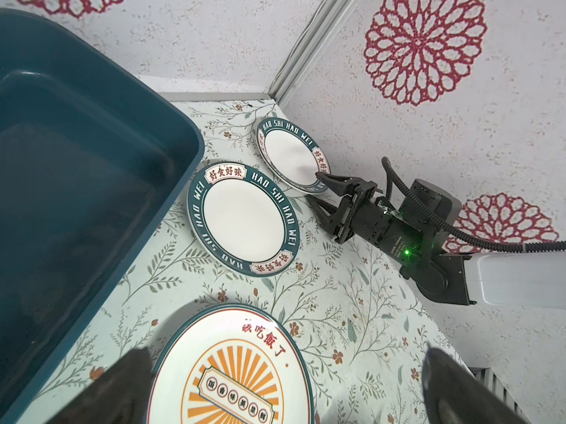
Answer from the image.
Which horizontal direction, as seen in the wrist camera image, should the teal-lettered plate at column 242, row 214 be moved so it's aligned with the gripper?
Answer: Right
Should the gripper translate right or left in the image frame to increase separation from the dark teal plastic bin at column 46, row 156?
Answer: Right
